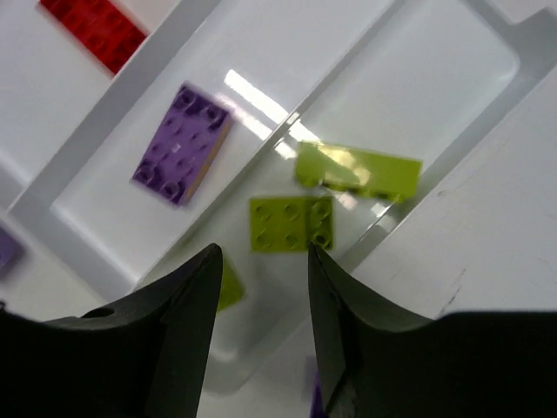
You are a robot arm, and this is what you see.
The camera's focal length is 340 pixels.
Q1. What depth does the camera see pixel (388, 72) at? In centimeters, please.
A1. Approx. 19.7 centimeters.

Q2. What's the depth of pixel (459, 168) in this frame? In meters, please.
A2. Approx. 0.204 meters.

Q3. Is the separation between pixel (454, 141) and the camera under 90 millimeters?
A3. No.

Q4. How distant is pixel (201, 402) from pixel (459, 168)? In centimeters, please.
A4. Approx. 22.5 centimeters.

